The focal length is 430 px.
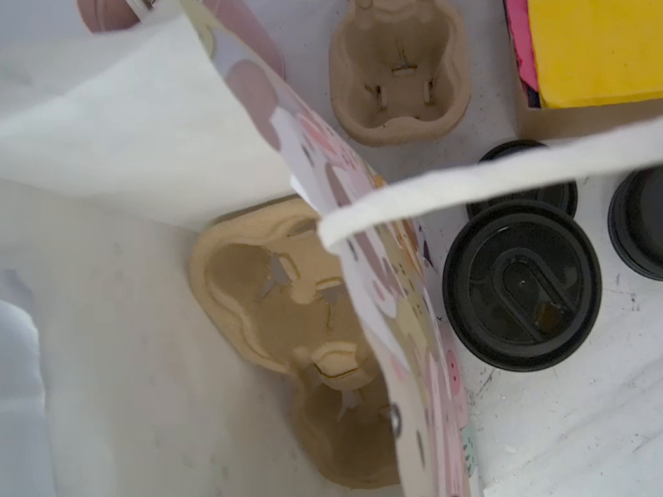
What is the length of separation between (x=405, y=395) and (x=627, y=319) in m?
0.298

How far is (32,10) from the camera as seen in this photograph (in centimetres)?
51.4

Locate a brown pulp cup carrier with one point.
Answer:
(284,311)

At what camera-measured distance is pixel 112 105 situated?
12.5 cm

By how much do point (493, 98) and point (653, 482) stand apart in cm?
31.5

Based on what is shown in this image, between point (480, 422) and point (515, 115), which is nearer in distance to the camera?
point (480, 422)

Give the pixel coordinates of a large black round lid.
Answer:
(522, 289)

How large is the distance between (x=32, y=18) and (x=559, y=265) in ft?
1.785

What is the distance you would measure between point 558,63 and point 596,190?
0.318 ft

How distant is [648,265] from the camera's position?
0.273 m

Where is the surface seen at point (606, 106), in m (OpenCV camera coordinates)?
(0.195, -0.096, 0.277)

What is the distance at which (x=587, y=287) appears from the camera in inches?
7.78

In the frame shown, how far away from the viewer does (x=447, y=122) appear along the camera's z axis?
30.8cm

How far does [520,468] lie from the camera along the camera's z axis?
0.979 ft

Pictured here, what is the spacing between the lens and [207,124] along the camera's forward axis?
139mm

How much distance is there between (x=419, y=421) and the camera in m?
0.087

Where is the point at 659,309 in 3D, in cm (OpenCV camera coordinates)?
(25.4, 4.3, 28.3)

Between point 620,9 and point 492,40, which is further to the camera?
point 492,40

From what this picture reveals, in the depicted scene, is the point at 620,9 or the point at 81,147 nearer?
the point at 81,147
